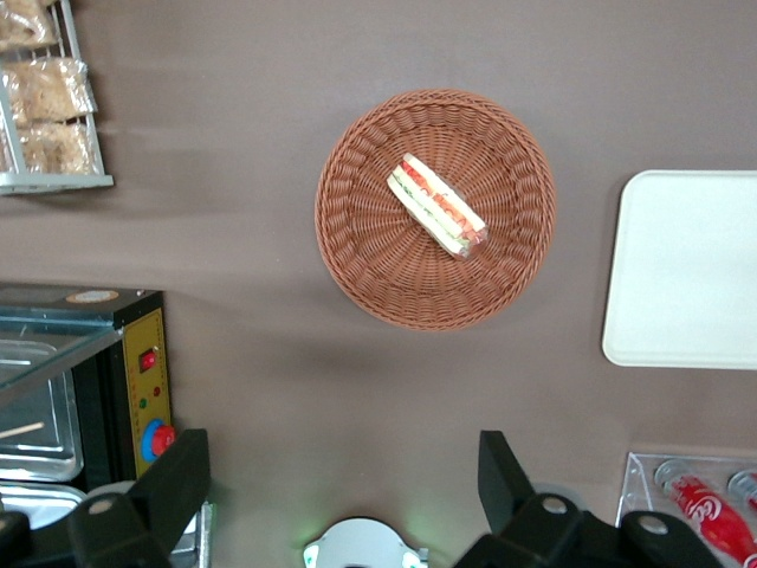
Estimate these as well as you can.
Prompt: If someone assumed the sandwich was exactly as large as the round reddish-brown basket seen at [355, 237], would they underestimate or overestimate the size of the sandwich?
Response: Overestimate

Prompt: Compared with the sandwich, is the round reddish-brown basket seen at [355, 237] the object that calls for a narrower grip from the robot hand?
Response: No

